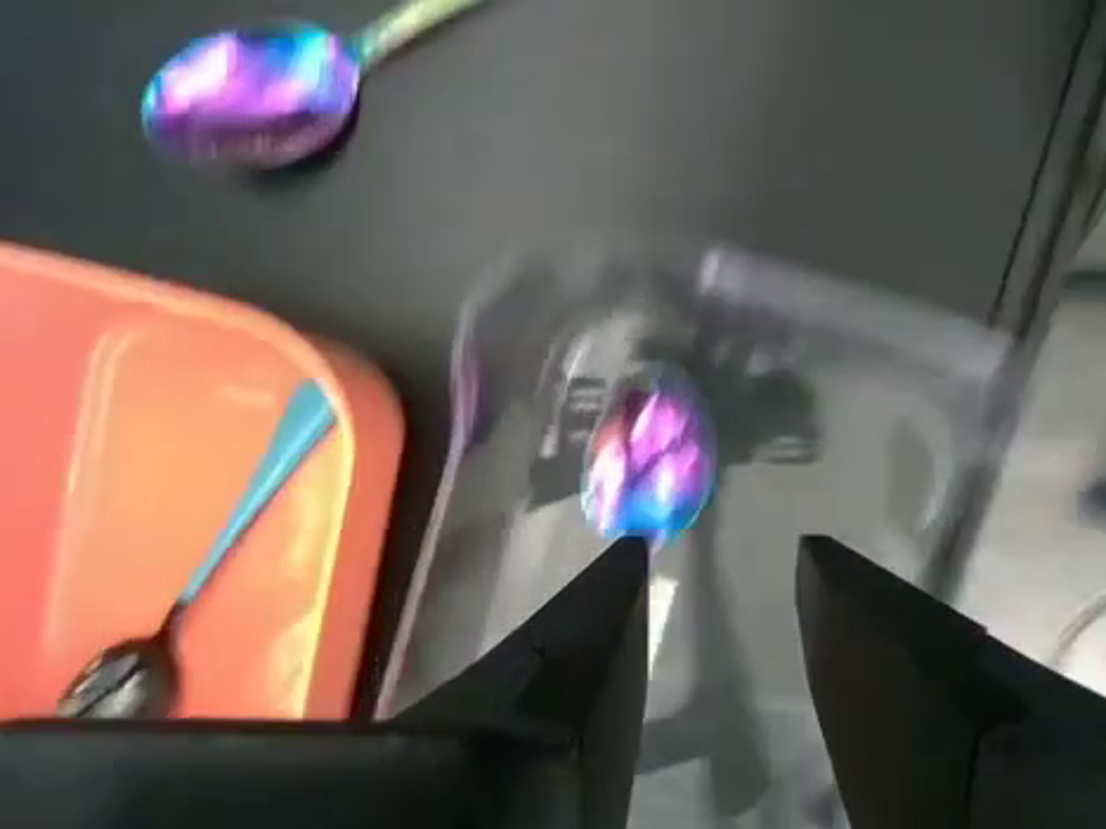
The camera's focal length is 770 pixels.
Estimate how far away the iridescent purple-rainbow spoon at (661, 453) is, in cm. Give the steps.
Physical span ≈ 4.6 cm
Endpoints: (587, 447), (714, 458)
Apparent span = √((714 - 587)² + (458 - 447)²) = 127 px
Depth = focal length × physical span / apparent span = 770 × 4.6 / 127 = 27.9 cm
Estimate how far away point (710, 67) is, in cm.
26.3
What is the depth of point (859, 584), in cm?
8.7
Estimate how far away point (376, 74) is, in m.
0.266
